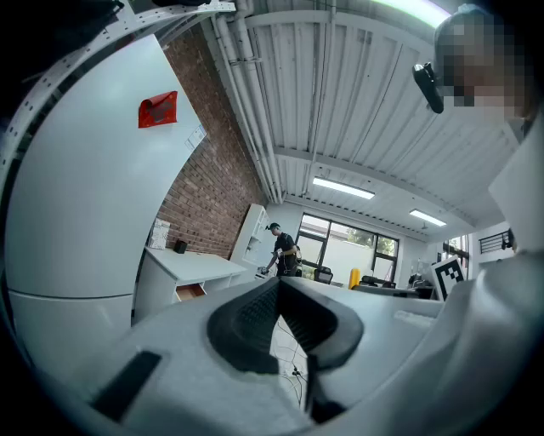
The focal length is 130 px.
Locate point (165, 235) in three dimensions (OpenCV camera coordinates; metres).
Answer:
(-1.048, 0.183, 0.975)

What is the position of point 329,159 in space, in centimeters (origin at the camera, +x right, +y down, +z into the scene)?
(92.9, -99.8, 207.3)

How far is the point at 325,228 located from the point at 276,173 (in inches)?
99.97

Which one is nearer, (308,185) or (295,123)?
(295,123)

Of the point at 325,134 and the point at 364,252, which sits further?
the point at 364,252

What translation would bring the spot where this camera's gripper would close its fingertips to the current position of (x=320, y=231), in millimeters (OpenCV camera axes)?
(1394, 442, 3918)

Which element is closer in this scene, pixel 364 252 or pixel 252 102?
pixel 252 102

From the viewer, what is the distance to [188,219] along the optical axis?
4.247 ft

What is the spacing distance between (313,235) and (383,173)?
2655mm

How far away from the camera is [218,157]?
1485mm

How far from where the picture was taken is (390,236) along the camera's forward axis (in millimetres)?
3618

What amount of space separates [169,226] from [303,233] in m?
3.575

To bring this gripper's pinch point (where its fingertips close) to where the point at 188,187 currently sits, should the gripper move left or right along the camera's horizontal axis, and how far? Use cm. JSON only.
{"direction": "left", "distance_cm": 94.5}

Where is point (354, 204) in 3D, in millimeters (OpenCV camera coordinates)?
(2225, -319, 3326)

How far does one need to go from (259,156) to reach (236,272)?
1963 millimetres

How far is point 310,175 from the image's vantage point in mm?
2820

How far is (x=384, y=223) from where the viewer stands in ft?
11.395

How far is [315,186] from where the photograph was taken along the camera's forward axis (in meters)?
3.172

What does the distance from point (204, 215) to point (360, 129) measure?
248.7cm

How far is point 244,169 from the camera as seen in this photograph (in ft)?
7.182

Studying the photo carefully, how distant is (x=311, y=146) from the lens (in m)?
2.071

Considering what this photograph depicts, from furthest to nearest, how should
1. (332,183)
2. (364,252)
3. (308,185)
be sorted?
(364,252) → (308,185) → (332,183)

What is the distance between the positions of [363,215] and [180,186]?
451.6 centimetres

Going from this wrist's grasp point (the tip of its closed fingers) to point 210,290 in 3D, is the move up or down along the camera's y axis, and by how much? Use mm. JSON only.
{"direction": "down", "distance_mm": 912}

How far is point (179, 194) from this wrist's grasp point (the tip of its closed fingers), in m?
1.426

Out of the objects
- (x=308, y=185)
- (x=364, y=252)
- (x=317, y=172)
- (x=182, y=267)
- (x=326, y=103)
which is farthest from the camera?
(x=364, y=252)

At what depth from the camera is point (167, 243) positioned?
3.529 ft
